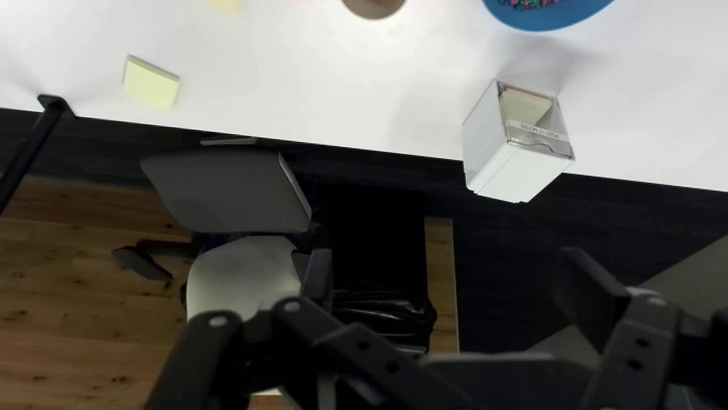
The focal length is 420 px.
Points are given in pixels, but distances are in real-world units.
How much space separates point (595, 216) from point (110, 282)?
2590 millimetres

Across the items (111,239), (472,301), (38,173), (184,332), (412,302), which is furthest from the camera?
(472,301)

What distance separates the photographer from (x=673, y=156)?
76.3 centimetres

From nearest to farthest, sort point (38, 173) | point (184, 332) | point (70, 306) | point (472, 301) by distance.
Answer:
1. point (184, 332)
2. point (70, 306)
3. point (38, 173)
4. point (472, 301)

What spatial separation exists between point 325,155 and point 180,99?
4.262 feet

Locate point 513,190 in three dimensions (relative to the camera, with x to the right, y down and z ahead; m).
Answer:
(0.230, -0.028, 0.655)

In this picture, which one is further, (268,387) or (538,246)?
(538,246)

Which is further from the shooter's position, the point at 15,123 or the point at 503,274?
the point at 503,274

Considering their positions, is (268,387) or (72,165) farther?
(72,165)

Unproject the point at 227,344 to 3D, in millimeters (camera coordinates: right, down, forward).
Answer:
(-33, 32, 99)

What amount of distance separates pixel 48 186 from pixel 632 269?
3.632m

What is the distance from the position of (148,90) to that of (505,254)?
2.336m

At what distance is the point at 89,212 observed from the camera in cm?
242.5

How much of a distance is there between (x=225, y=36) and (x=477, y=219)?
1947mm

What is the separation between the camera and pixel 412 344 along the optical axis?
1712mm

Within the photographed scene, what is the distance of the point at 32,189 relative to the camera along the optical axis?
2.490 meters

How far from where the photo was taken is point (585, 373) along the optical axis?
9.3 centimetres

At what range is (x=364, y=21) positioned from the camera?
57.9cm

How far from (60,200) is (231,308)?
165.5cm

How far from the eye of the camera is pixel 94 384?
1920mm

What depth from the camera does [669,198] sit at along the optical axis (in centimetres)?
207.0

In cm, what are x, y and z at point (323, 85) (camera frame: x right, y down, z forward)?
(-7.1, -20.1, 68.2)

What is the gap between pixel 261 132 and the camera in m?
0.788
